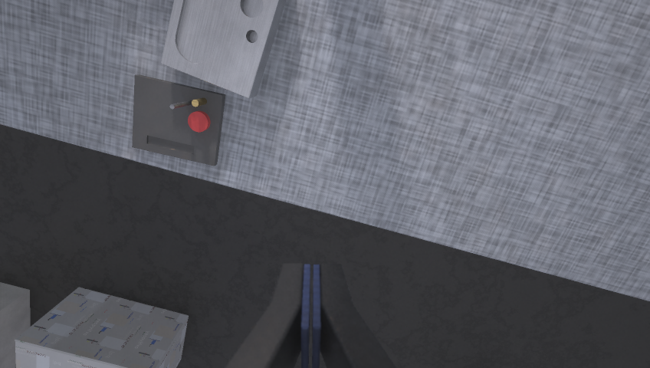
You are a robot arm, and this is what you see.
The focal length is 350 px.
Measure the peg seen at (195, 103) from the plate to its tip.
24 mm

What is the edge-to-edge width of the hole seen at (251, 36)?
12 mm

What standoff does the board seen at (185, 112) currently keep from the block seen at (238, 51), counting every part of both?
12 mm

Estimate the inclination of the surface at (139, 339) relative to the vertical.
0°

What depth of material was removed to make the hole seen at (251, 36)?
14 mm

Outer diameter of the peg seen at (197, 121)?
24 mm

